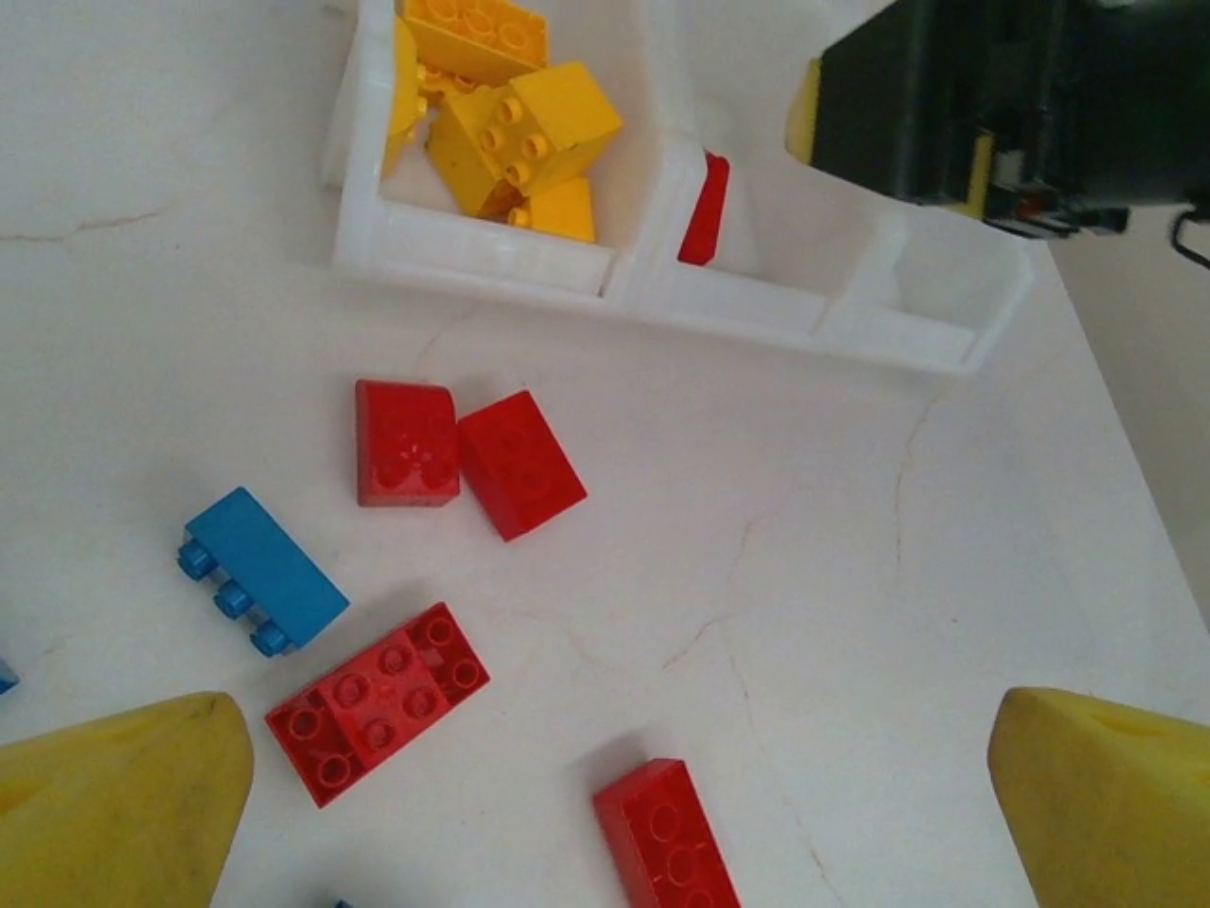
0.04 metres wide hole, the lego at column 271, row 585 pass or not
Yes
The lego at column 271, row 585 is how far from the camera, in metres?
Approximately 0.213 metres
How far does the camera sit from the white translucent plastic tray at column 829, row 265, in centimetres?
Approximately 36.5 centimetres
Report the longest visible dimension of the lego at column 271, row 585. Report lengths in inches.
Approximately 1.8 inches
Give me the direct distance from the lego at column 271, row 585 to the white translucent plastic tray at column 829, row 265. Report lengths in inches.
Approximately 11.3 inches
